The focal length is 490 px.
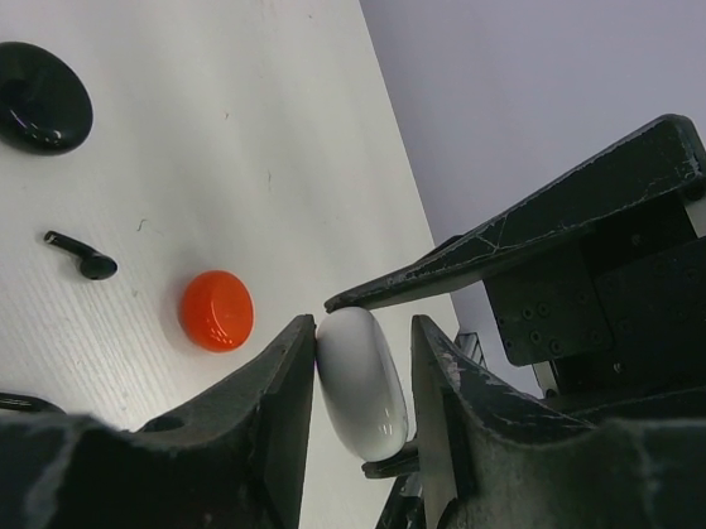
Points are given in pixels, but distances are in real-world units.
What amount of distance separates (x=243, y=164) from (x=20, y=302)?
0.189 meters

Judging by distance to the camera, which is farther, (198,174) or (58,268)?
(198,174)

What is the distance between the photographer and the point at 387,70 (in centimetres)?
75.3

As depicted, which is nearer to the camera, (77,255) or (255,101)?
(77,255)

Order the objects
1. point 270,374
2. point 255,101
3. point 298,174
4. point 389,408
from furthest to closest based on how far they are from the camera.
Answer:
point 298,174 → point 255,101 → point 389,408 → point 270,374

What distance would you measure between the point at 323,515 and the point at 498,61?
0.621m

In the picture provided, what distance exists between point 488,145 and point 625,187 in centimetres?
62.8

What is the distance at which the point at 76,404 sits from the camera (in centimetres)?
22.1

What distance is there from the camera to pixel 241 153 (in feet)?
1.202

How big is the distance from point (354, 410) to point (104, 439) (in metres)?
0.110

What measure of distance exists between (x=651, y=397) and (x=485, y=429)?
0.101 metres

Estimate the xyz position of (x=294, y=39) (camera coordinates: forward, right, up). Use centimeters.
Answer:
(47.7, -5.6, 21.9)

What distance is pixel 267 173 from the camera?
1.280ft

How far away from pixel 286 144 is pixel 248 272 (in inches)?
5.34

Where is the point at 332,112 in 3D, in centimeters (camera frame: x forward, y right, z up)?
(52.0, -2.1, 16.1)

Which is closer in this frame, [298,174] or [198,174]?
[198,174]

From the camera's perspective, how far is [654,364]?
0.506ft

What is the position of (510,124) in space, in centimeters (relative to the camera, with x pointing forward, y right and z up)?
(71.4, 23.3, 20.7)

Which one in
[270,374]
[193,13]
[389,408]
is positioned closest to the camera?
[270,374]

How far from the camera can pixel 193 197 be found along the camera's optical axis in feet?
1.024

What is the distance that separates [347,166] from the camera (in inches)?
20.73

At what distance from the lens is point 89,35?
0.266m

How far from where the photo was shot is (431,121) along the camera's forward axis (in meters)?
0.756
